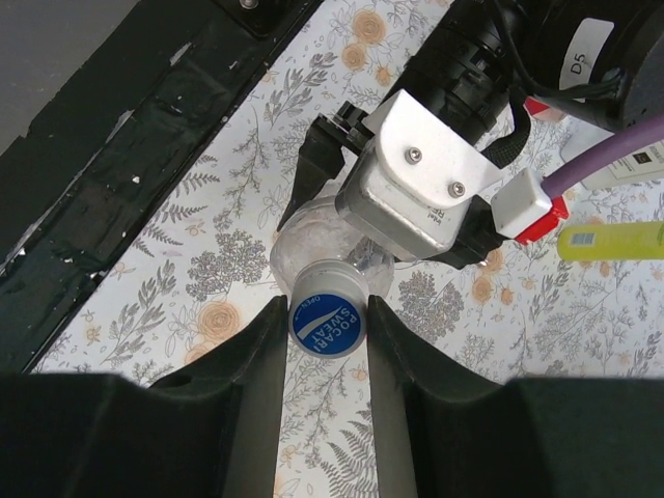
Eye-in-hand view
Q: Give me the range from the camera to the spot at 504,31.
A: approximately 18.1 centimetres
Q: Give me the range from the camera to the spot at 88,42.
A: approximately 36.6 centimetres
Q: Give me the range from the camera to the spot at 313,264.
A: approximately 15.7 centimetres
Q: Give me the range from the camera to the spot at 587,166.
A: approximately 12.1 centimetres
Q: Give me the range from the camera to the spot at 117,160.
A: approximately 37.3 centimetres
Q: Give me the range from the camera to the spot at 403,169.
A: approximately 13.6 centimetres
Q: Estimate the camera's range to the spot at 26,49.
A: approximately 35.2 centimetres
